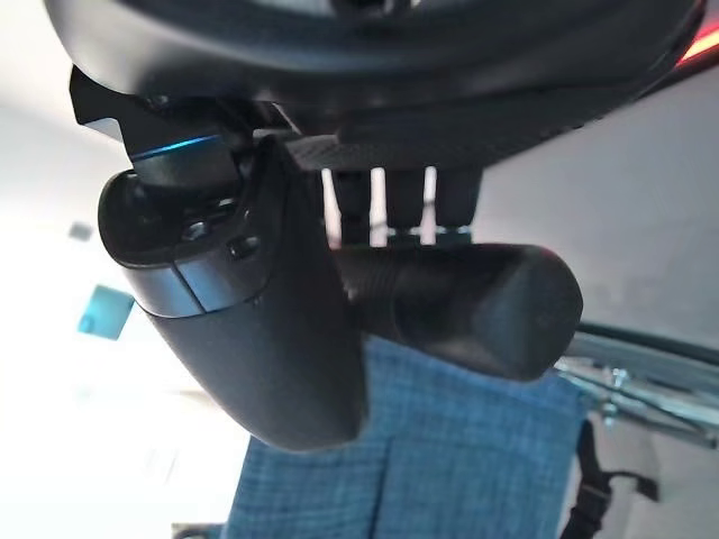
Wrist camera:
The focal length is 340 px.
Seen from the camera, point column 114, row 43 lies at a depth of 49 millimeters.
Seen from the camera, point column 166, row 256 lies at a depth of 61 millimeters.
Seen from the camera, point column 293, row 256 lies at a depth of 71 millimeters.
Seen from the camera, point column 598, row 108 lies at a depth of 61 millimeters.
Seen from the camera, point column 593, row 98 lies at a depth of 60 millimeters.
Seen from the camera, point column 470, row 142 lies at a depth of 69 millimeters.
